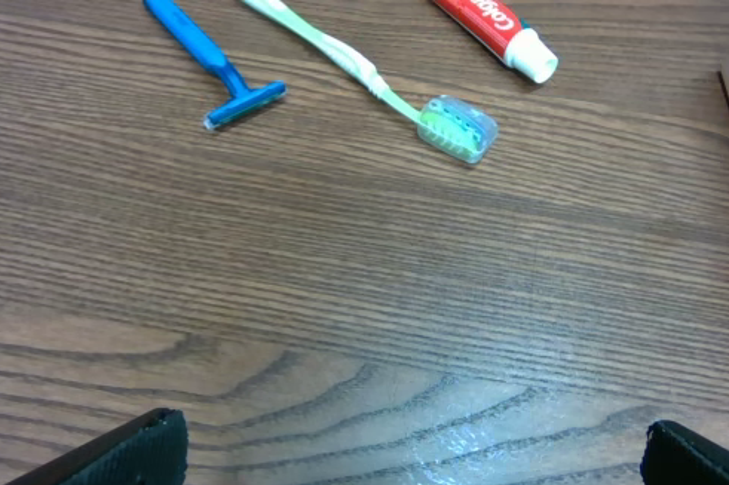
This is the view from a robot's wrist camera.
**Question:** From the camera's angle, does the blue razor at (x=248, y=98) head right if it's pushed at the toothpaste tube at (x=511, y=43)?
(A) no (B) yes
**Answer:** B

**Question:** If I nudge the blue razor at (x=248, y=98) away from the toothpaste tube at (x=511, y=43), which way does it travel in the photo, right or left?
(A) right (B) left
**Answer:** B

